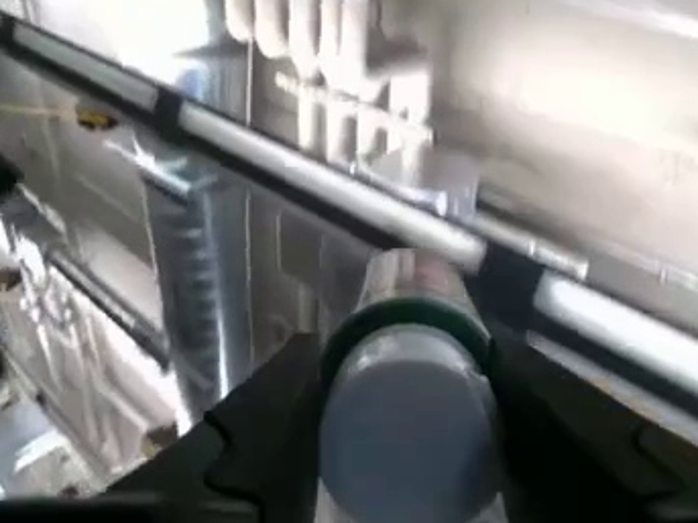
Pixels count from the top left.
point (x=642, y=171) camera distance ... 2.059 m
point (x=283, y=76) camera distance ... 2.665 m
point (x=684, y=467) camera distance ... 0.065 m
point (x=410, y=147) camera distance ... 2.468 m
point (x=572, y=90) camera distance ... 2.112 m
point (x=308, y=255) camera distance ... 2.905 m
